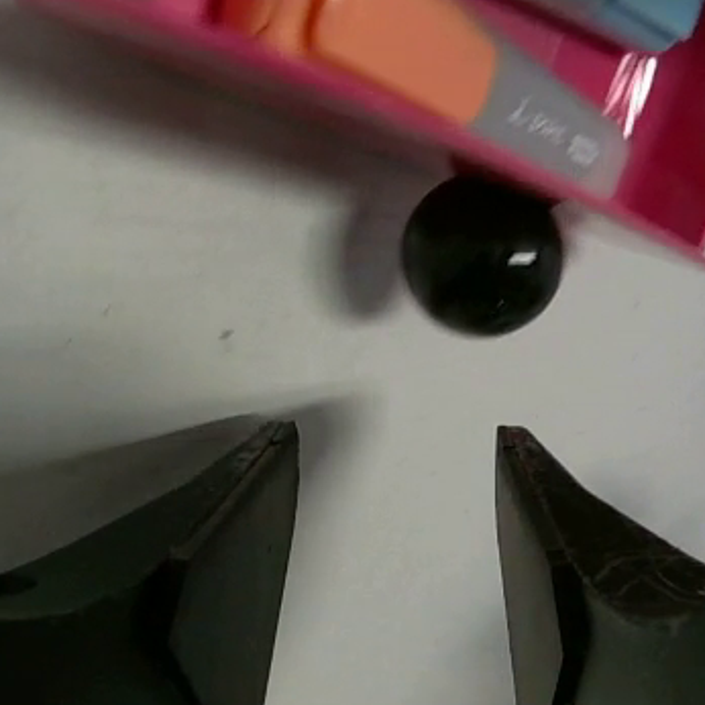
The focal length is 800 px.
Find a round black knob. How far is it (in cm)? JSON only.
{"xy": [481, 243], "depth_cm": 13.3}
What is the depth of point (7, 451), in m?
0.11
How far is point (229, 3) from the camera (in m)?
0.10
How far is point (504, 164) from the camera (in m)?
0.10
